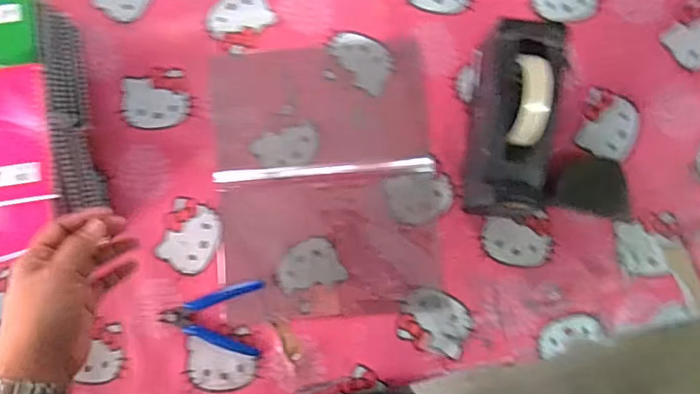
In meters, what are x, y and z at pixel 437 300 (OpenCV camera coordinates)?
(0.101, 0.121, 0.614)

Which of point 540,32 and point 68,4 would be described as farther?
point 68,4

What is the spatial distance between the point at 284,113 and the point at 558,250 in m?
0.360

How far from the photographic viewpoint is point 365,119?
0.620 meters

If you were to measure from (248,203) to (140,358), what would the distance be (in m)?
0.217

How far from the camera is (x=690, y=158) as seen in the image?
24.90 inches

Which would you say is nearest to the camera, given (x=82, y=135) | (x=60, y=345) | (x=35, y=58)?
(x=60, y=345)

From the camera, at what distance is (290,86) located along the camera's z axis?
0.621 m

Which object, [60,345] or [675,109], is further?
[675,109]

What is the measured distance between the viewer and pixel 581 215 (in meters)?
0.622

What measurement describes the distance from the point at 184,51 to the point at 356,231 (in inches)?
11.75

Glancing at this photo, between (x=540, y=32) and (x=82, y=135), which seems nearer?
(x=540, y=32)

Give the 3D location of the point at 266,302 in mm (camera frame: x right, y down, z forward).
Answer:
(-98, 123, 603)

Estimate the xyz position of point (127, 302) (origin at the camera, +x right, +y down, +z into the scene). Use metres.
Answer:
(-0.259, 0.122, 0.589)

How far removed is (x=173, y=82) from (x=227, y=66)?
0.221 feet

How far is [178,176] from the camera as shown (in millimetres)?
603

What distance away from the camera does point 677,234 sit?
0.632 m

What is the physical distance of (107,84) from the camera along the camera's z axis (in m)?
0.604

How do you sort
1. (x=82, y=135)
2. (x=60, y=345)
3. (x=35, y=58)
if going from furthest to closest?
(x=82, y=135) > (x=35, y=58) > (x=60, y=345)

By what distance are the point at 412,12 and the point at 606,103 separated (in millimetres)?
255

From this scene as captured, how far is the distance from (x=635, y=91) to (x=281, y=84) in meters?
0.418

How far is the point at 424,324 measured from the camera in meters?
0.611

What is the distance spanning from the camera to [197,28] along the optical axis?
0.613 m
